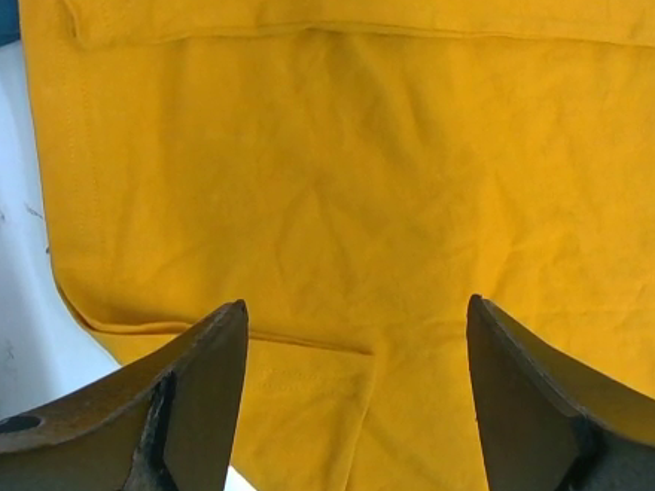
the spot at (18, 87) depth (cm): 24
depth order the spot at (645, 414) vs the spot at (285, 171) - farther: spot at (285, 171)
depth reading for the spot at (131, 170) (cm): 25
farther from viewpoint the spot at (112, 387) vs the spot at (326, 69): spot at (326, 69)
measured depth of the spot at (322, 488) (cm): 27
straight-line distance the spot at (322, 488) to the spot at (112, 387) (cm): 20
